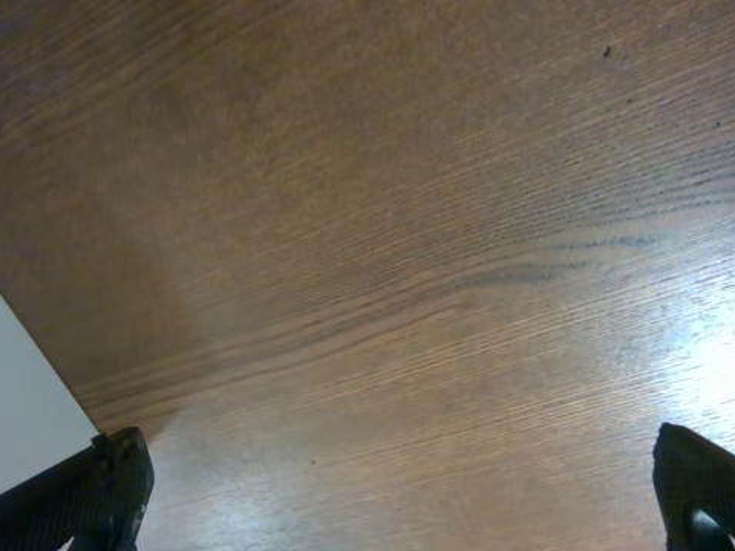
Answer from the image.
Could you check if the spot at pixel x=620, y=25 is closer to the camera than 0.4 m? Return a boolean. true
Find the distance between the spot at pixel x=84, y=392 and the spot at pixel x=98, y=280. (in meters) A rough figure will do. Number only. 0.08
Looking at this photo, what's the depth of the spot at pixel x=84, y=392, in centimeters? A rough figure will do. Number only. 33
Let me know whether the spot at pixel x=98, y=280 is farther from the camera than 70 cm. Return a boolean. false
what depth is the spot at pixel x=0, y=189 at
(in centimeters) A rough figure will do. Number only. 29
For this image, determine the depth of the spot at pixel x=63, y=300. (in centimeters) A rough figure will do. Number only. 31
